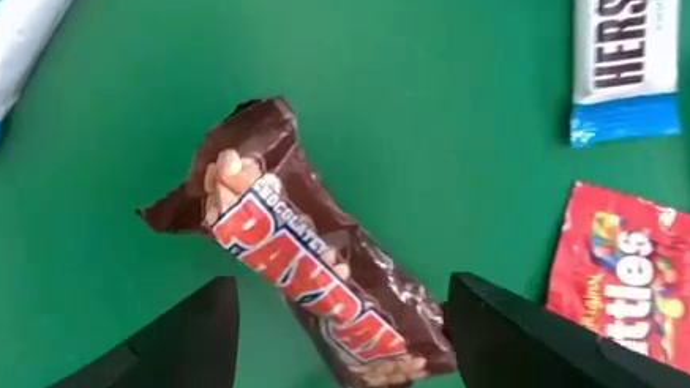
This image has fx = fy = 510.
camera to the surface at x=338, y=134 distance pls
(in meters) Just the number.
0.136
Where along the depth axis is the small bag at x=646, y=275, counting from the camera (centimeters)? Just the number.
16.4
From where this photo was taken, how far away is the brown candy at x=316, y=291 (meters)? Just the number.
0.111
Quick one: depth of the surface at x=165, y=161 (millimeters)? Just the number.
123
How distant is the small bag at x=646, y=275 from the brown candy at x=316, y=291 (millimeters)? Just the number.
111
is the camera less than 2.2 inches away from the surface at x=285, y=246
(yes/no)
no
